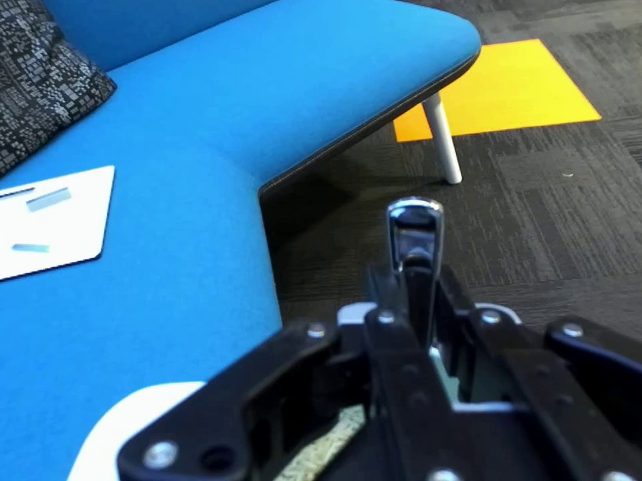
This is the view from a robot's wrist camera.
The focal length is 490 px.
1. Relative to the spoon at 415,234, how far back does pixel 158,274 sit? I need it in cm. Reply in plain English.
42.0 centimetres.
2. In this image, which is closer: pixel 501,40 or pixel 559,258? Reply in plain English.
Pixel 559,258 sits closer.
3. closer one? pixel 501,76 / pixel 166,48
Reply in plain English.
The nearer one is pixel 166,48.
